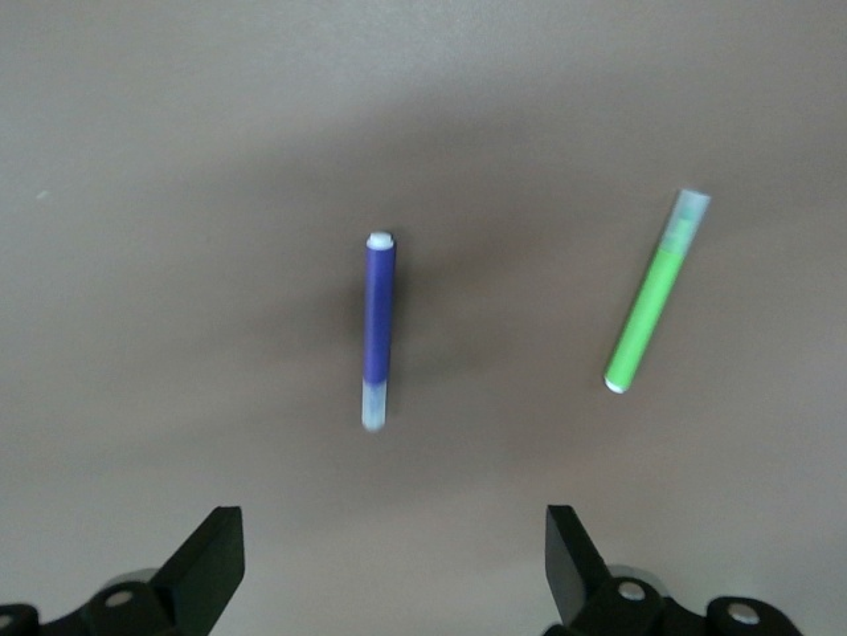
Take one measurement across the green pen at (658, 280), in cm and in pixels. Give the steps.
Physical span: about 13.1 cm
Endpoints: (612, 389), (697, 191)
Span in the image = sqrt((697 - 612)^2 + (389 - 191)^2) = 215 px
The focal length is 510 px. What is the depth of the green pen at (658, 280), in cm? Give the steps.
Depth = focal length * physical span / span in the image = 510 * 13.1 / 215 = 31.1 cm
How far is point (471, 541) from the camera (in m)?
0.409
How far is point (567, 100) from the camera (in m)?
0.263
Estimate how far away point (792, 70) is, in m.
0.260
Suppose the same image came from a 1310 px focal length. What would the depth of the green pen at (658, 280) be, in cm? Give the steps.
Depth = focal length * physical span / span in the image = 1310 * 13.1 / 215 = 79.8 cm
